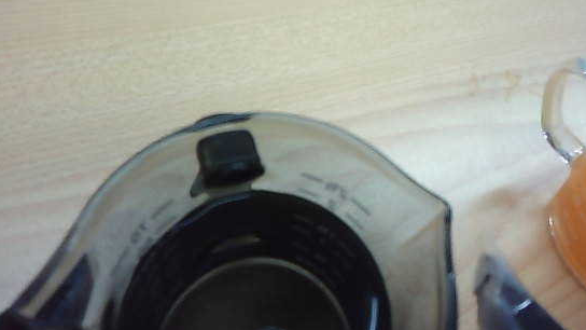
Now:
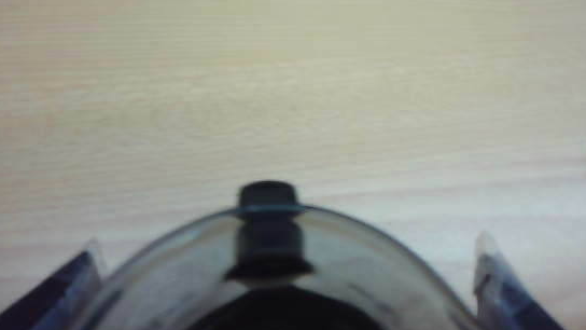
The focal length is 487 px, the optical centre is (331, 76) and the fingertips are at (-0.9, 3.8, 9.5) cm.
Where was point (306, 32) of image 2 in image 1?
out of view
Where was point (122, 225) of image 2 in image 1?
[58, 186]
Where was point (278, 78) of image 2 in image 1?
[193, 40]
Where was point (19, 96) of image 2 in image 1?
out of view
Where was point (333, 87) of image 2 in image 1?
[247, 44]
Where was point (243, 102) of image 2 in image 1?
[162, 65]
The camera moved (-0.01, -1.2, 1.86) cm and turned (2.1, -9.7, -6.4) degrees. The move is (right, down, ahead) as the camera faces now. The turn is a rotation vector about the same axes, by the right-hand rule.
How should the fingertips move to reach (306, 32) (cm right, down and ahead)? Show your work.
Match in image 1: out of view, so can't triangulate
Estimated depth ≈ 21.0 cm
Right of the camera = (x − centre x) × depth / focal length = (306 − 331) × 21.0 / 487 = -1.1 cm
Down from the camera = (y − centre y) × depth / focal length = (32 − 76) × 21.0 / 487 = -1.9 cm
From the fingertips = (right, down, depth) − fingertips = (-1.1, -1.9, 21.0) − (-0.9, 3.8, 9.5) = (-0.2, -5.7, 11.5) cm
Is that point where the fingertips would close? no
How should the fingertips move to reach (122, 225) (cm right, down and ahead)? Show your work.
Match in image 1: (58, 186)
Lens distortion: small
With the camera's turn undone = (58, 186) rotated by (-2.1, 9.7, 6.4) degrees = (146, 171)
Shift in y = 171 − 225 = -54 px
Pixels from centre = 171 − 76 = 95 px
Depth = (focal length × move down − pixels from centre × move ahead) / shift = (487 × (-1.2) − 95 × 1.86) / (-54) = (-584.4 − 176.7) / (-54) = -761.1 / (-54) = 14.1 cm
Right of the camera = (x − centre x) × depth / focal length = (122 − 331) × 14.1 / 487 = -6.1 cm
Down from the camera = (y − centre y) × depth / focal length = (225 − 76) × 14.1 / 487 = 4.3 cm
From the fingertips = (right, down, depth) − fingertips = (-6.1, 4.3, 14.1) − (-0.9, 3.8, 9.5) = (-5.2, 0.5, 4.6) cm
Is that point where the fingertips would close? no
